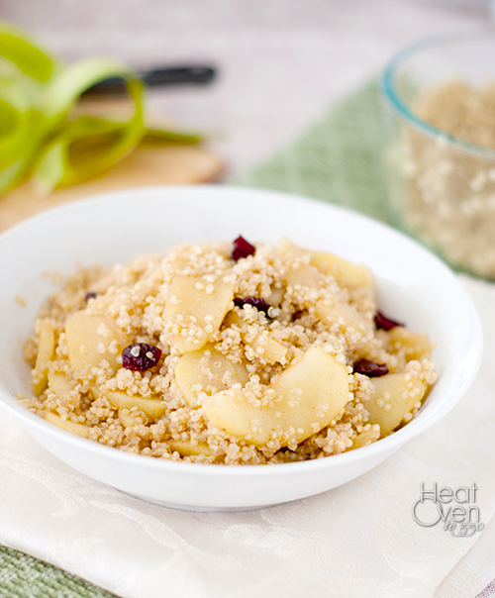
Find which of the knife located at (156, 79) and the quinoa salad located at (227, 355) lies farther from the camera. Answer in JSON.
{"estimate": "knife"}

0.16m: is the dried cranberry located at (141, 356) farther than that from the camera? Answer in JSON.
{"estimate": true}

